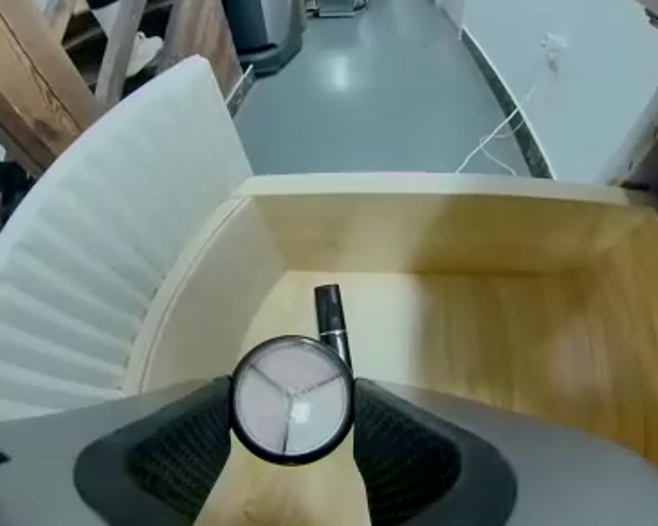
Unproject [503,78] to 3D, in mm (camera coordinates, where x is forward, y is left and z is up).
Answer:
(1073, -881, 880)

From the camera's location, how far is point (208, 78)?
9.7cm

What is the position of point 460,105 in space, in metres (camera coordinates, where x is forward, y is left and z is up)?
(1.133, -0.641, 0.734)

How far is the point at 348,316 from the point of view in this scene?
8.48 inches

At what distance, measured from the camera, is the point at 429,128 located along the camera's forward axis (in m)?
1.06

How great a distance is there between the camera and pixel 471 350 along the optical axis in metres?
0.19

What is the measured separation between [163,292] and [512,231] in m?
0.21

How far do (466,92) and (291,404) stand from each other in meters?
1.59

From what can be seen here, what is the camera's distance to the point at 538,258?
0.618 ft

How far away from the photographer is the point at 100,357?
8.8 cm

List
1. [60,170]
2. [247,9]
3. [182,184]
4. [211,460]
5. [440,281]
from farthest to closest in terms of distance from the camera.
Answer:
[247,9], [440,281], [182,184], [211,460], [60,170]

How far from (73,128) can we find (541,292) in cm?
68.9

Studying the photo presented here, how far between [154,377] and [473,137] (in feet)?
4.23

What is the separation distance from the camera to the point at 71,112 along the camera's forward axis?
31.0cm

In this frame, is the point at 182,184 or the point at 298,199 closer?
the point at 182,184

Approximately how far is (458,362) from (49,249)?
9.54 inches

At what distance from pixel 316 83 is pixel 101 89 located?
1.10m

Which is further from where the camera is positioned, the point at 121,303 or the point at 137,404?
the point at 121,303

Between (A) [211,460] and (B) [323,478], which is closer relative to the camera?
(A) [211,460]

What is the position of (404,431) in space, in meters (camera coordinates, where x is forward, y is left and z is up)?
(0.078, -0.024, -0.052)

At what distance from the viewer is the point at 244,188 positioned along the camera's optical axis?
0.491ft

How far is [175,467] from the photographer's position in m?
0.06

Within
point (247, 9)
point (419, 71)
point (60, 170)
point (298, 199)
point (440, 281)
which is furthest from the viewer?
point (419, 71)
